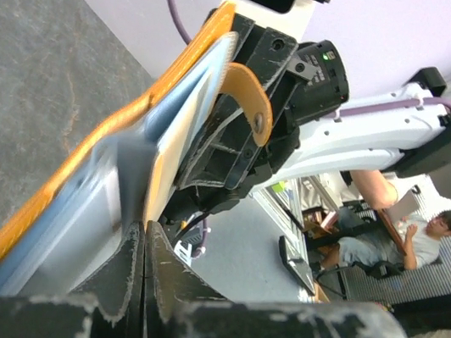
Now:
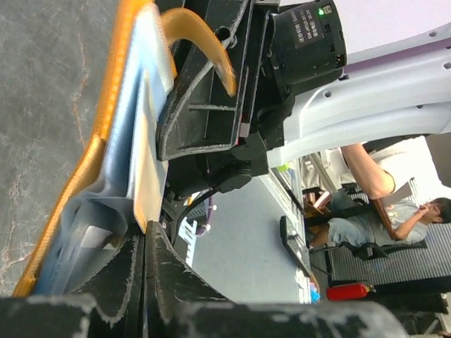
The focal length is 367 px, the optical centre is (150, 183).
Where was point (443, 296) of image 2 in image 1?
out of view
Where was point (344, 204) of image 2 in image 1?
[352, 222]
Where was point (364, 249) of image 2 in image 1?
[377, 268]
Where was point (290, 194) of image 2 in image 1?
[289, 214]
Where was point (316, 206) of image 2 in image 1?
[323, 226]
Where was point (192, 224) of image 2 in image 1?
[186, 247]
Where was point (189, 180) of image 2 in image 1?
[180, 204]
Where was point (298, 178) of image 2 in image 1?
[298, 198]
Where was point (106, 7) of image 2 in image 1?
[94, 47]
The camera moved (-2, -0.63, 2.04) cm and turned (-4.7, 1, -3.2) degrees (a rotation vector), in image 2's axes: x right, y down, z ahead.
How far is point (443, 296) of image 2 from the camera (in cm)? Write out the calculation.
In image 1: out of view, so can't triangulate
Depth ≈ 351.0 cm
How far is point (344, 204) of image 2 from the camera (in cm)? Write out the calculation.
In image 1: (352, 222)
Lens distortion: small
Corrected for the turn = (352, 222) rotated by (4.7, -1, 3.2) degrees = (341, 202)
Disparity in x = 341 - 344 = -3 px, too small to triangulate
Depth ≈ 329.7 cm
